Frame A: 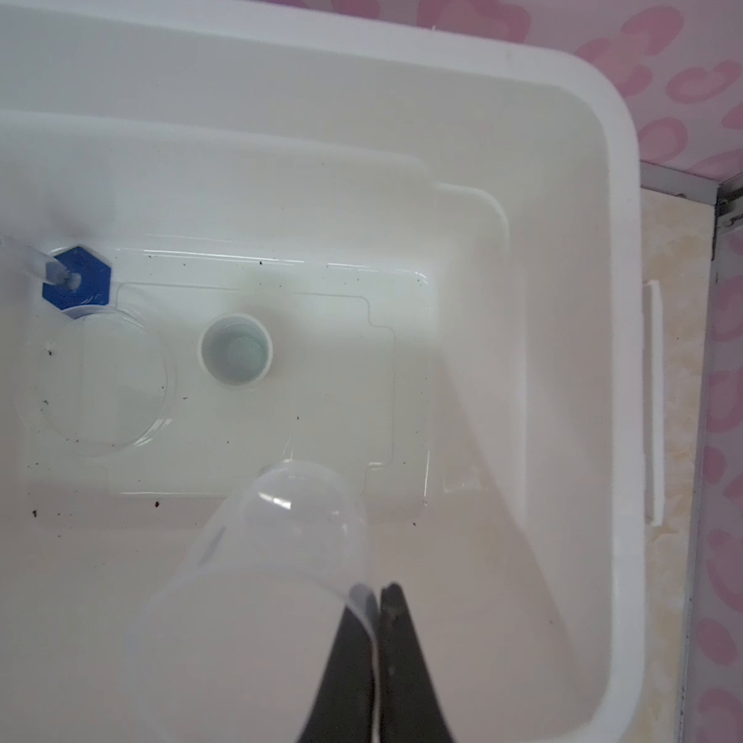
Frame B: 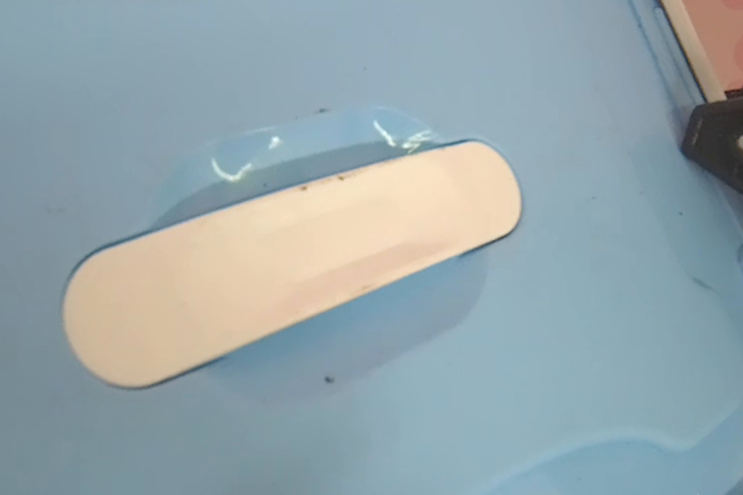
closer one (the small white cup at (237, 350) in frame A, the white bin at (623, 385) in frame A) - The white bin
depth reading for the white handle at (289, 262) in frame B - 13 cm
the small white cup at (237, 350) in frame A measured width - 4 cm
